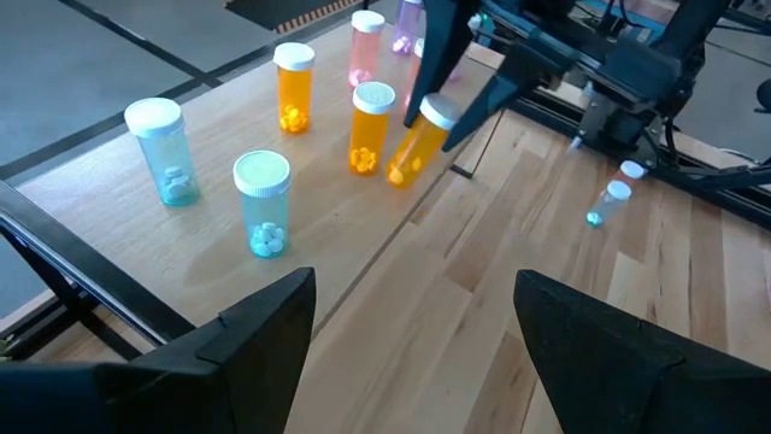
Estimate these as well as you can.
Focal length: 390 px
Moving sideways, through which edge could the white cap at <260, 168> leave the frame after the shorter trip: right or left?
Answer: Left.
To centre the white cap at <260, 168> in view, should the wrist camera pan right or left?
Answer: Left.
Treating the picture as a map oriented with south at the top, which is further south: the pink bottle at <368, 22> or the white cap at <260, 168>?
Answer: The pink bottle.
If the camera fired its flash, would the pink bottle at <368, 22> catch more of that light than the white cap at <260, 168>?
Answer: No.
